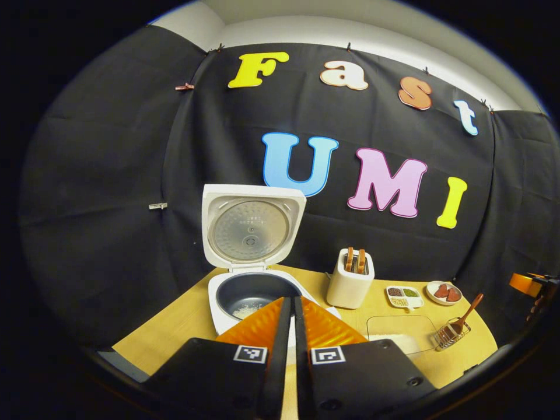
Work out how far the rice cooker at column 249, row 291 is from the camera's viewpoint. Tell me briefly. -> Around 467 mm.
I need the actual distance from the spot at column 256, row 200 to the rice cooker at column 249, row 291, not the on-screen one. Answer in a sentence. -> That's roughly 286 mm.
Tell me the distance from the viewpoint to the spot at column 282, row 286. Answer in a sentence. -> The spot at column 282, row 286 sits about 457 mm away.
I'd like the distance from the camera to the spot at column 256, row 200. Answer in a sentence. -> It's about 423 mm away.
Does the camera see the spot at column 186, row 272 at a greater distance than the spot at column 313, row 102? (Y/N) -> Y
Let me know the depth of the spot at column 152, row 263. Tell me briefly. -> About 768 mm.
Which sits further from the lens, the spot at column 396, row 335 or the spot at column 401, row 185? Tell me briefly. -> the spot at column 401, row 185
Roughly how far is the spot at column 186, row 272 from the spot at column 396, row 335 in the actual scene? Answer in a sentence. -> They're about 1024 mm apart.
